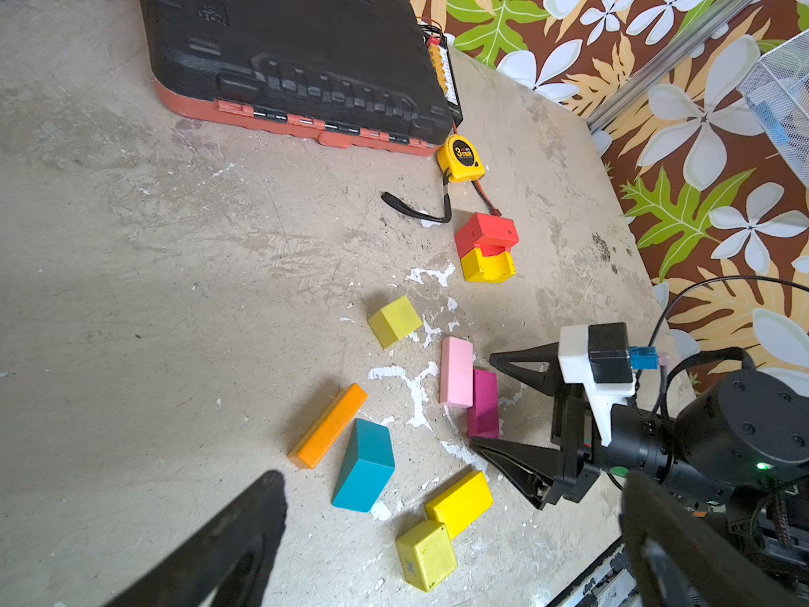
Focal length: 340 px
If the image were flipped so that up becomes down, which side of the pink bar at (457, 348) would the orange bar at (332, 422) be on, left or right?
left

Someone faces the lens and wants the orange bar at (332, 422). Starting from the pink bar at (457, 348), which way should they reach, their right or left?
right

